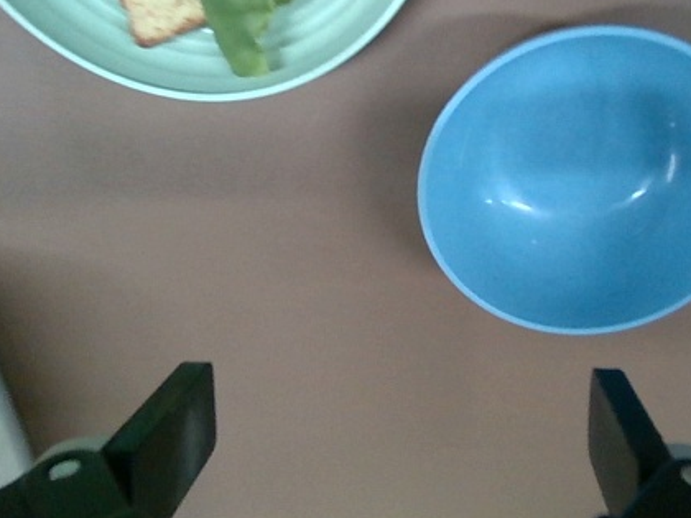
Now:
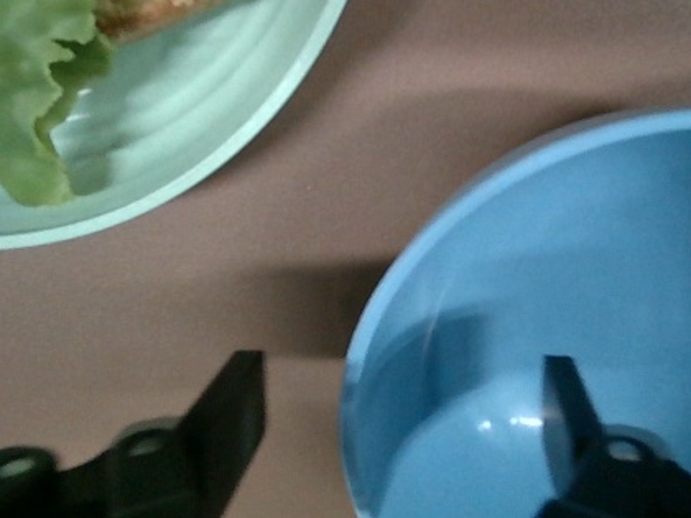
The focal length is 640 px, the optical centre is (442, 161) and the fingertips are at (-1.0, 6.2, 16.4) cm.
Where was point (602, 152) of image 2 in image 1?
[559, 50]
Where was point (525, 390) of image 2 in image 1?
[511, 182]
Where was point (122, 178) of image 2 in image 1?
[290, 62]
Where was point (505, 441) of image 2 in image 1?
[500, 211]
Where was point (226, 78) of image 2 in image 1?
[349, 6]
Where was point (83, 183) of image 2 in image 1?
[271, 64]
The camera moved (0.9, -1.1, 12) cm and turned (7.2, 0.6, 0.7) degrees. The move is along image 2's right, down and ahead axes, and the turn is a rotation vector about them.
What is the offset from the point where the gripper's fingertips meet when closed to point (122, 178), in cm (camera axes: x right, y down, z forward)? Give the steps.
Match in image 1: (290, 62)
Lens distortion: small
Without the rotation = (290, 62) rotated by (-7.2, -0.6, -0.7) degrees = (284, 145)
Disparity in x = 284 - 122 = 162 px
Pixels from centre = 284 - 442 = -158 px
Depth = (focal length · move right - pixels from centre · move ahead) / disparity = (640 · 0.9 - (-158) · 12) / 162 = (576 - (-1896)) / 162 = 2472 / 162 = 15.3 cm
Right of the camera = (x - centre x) · depth / focal length = (122 - 442) · 15.3 / 640 = -7.7 cm
Down from the camera = (y - centre y) · depth / focal length = (178 - 161) · 15.3 / 640 = 0.4 cm
Offset = (right, down, depth) - fingertips = (-7.7, 0.4, 15.3) - (-1.0, 6.2, 16.4) = (-6.7, -5.8, -1.1) cm
Would closing now pinch that exact spot? no
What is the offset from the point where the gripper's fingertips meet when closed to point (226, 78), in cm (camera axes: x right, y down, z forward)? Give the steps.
Match in image 1: (349, 6)
Lens distortion: small
Without the rotation = (349, 6) rotated by (-7.2, -0.6, -0.7) degrees = (343, 90)
Disparity in x = 343 - 226 = 117 px
Pixels from centre = 343 - 442 = -99 px
Depth = (focal length · move right - pixels from centre · move ahead) / disparity = (640 · 0.9 - (-99) · 12) / 117 = (576 - (-1188)) / 117 = 1764 / 117 = 15.1 cm
Right of the camera = (x - centre x) · depth / focal length = (226 - 442) · 15.1 / 640 = -5.1 cm
Down from the camera = (y - centre y) · depth / focal length = (78 - 161) · 15.1 / 640 = -2.0 cm
Offset = (right, down, depth) - fingertips = (-5.1, -2.0, 15.1) - (-1.0, 6.2, 16.4) = (-4.1, -8.2, -1.3) cm
Would closing now pinch that exact spot? no
